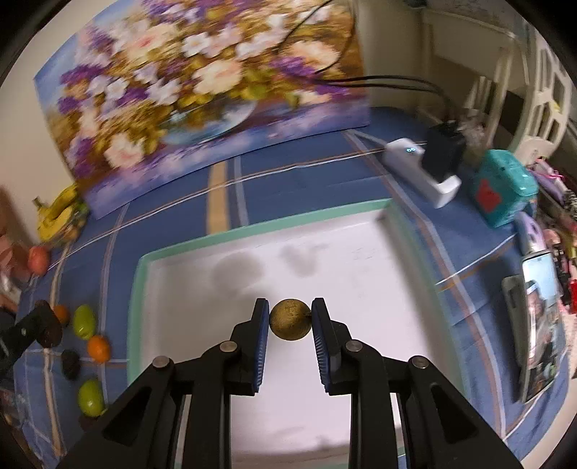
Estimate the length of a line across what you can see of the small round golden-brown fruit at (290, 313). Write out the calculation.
True span ~ 2.6 cm
Endpoints: (290, 298), (290, 341)
Apparent span = 341 - 298 = 43 px
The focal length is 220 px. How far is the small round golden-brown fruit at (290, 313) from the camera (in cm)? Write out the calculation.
Depth = focal length * true span / apparent span = 220 * 2.6 / 43 = 13.3 cm
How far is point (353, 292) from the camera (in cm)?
19.7
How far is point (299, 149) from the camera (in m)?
0.328
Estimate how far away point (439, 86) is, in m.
0.337
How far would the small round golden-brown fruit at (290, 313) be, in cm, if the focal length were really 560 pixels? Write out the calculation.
Depth = focal length * true span / apparent span = 560 * 2.6 / 43 = 33.9 cm
